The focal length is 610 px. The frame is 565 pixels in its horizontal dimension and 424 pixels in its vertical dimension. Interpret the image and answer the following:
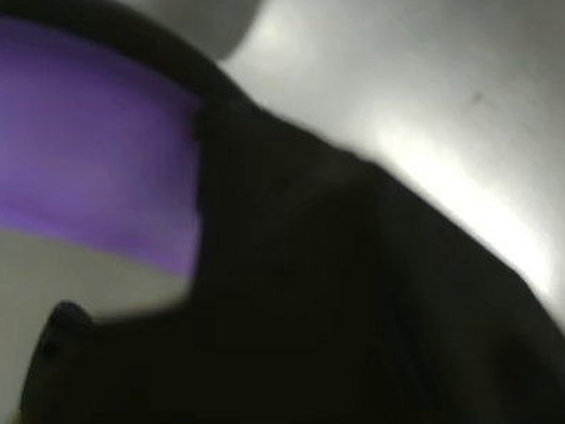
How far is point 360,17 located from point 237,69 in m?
0.030

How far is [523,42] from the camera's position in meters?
0.136

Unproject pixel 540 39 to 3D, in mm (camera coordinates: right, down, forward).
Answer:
(65, -43, 135)

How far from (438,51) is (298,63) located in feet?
0.111

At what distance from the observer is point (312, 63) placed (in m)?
0.136

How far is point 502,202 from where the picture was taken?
171 mm

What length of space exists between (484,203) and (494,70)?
4.4 centimetres

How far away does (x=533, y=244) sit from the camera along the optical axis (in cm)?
18.4

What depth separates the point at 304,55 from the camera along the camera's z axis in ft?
0.440

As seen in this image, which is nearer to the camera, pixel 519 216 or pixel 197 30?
pixel 197 30

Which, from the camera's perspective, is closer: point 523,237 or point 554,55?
point 554,55

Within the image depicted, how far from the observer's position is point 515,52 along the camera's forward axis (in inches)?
5.43

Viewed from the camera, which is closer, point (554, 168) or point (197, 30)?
point (197, 30)

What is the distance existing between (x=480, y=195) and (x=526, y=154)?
0.73 inches

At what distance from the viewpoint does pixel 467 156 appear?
15.8cm

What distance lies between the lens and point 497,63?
140 mm

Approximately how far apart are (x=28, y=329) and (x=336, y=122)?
124 millimetres

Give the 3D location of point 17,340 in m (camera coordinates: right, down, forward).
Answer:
(-0.093, 0.045, 0.192)

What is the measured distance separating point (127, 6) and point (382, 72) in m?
0.061

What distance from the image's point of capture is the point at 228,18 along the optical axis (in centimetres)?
12.7

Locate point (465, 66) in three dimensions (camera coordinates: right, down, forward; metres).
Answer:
(0.045, -0.036, 0.139)
